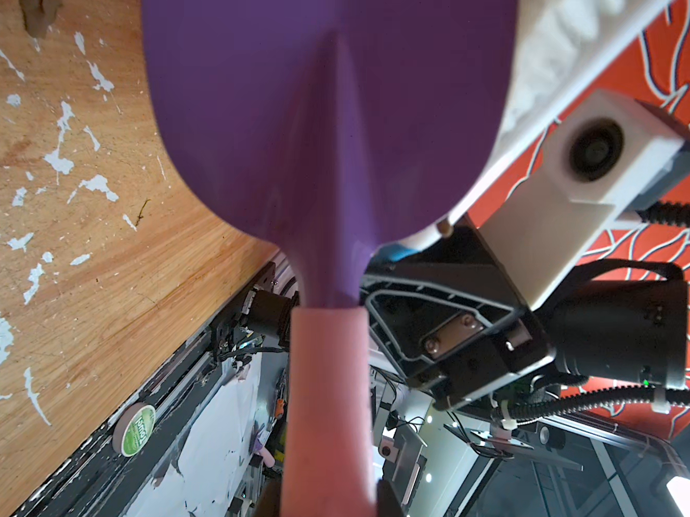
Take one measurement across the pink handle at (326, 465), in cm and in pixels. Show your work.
Real size ≈ 1.9 cm
Opposite edges: (284, 465), (372, 465)
Size in the image = 372 - 284 = 88 px
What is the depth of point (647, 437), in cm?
79.7
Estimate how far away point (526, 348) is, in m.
0.181
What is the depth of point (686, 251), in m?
0.617
